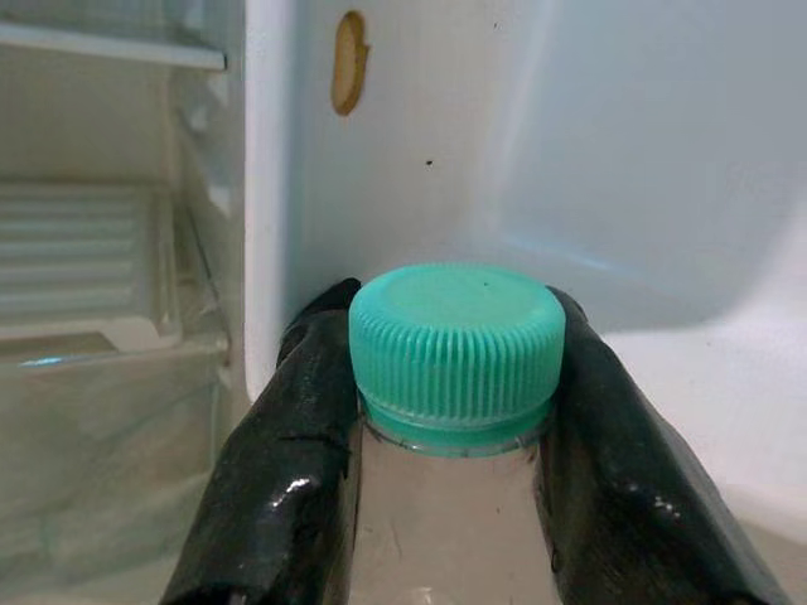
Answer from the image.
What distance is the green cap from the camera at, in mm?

62mm

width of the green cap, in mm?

28mm

